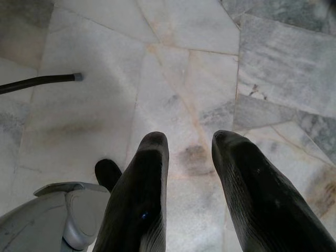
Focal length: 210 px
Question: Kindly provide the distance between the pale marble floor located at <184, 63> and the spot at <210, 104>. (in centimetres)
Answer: 16 centimetres.

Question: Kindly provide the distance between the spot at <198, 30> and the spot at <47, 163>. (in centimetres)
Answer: 66 centimetres.

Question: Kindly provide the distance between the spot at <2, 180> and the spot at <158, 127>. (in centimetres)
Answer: 49 centimetres.

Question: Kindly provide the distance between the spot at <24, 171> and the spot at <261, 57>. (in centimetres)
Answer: 85 centimetres.

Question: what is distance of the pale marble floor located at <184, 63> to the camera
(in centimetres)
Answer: 71 centimetres.

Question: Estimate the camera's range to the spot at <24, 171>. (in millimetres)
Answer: 639 millimetres.

